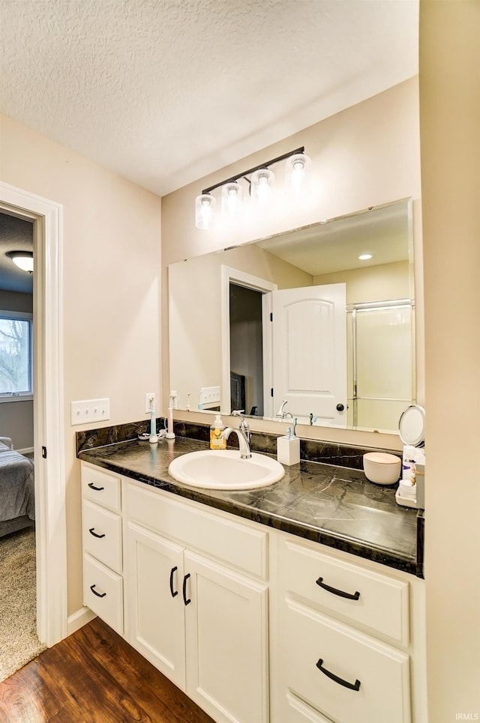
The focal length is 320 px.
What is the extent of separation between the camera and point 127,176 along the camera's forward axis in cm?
186

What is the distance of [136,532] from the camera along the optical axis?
1.37 m

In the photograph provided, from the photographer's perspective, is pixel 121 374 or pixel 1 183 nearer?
pixel 1 183

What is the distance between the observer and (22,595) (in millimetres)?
1827

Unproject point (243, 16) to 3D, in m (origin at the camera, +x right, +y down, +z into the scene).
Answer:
(0.01, -1.08, 1.02)

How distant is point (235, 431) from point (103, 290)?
1.07 metres

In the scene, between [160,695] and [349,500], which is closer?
[349,500]

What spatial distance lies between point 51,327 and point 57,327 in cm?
3

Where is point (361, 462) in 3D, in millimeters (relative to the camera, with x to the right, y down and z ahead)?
(502, 417, 1331)

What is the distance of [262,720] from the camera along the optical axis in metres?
1.00

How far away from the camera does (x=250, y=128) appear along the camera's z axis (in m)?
1.49

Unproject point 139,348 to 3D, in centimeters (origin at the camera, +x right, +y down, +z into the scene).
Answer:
(-61, -8, 196)

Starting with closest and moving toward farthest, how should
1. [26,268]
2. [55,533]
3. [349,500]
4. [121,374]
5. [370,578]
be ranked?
[370,578] < [349,500] < [55,533] < [121,374] < [26,268]

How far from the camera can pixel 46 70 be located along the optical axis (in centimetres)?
120

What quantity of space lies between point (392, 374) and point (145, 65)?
1481 millimetres

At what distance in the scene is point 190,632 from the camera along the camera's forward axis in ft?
3.87

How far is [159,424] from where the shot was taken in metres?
2.04

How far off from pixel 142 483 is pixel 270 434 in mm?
636

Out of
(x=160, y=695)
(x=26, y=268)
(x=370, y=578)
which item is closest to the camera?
(x=370, y=578)

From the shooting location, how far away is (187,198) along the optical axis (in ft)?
6.38

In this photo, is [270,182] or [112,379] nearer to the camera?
[270,182]

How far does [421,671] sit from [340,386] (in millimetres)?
899

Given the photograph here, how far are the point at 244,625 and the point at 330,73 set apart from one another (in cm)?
195
